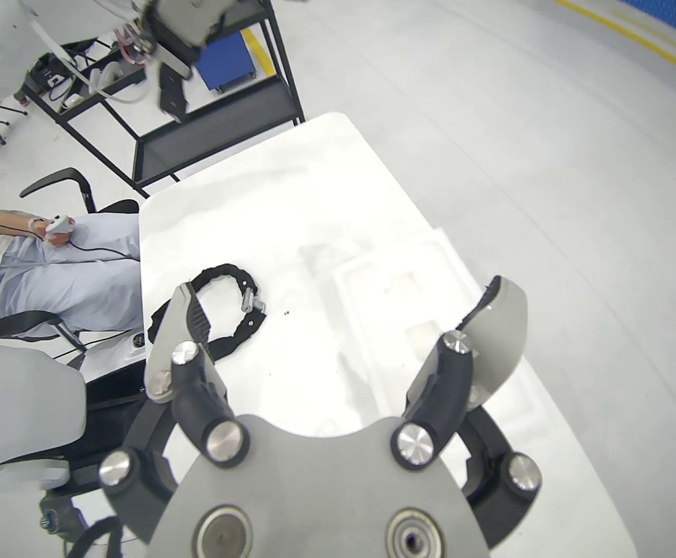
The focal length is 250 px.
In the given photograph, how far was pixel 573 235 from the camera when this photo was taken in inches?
39.79

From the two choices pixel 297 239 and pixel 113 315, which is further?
pixel 113 315

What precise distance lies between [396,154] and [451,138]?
0.315m

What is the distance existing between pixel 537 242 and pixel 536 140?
0.635 m

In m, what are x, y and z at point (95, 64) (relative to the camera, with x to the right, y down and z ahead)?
(-0.819, -0.707, 0.790)

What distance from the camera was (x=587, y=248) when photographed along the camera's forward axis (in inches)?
38.49

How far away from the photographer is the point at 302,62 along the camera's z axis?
193.8cm

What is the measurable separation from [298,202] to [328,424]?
42.9cm

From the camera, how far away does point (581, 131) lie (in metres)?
1.224

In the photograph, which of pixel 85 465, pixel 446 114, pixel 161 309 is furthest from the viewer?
pixel 446 114

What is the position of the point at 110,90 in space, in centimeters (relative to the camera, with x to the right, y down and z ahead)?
(-71.0, -57.0, 75.2)

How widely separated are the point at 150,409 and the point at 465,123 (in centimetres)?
176.9

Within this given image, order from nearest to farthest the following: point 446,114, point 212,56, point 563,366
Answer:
point 563,366 < point 446,114 < point 212,56

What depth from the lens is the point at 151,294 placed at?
0.531 m

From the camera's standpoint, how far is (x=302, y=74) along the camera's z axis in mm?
1867

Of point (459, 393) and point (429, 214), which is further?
point (429, 214)

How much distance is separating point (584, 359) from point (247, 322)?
3.743 ft

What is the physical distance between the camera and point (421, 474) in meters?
0.053

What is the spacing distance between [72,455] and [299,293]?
81.3 cm

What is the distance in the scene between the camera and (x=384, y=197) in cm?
52.0

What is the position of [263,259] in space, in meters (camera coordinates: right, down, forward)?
(-0.138, -0.017, 0.515)

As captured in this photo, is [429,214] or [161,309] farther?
[429,214]

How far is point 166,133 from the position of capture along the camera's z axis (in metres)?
1.171
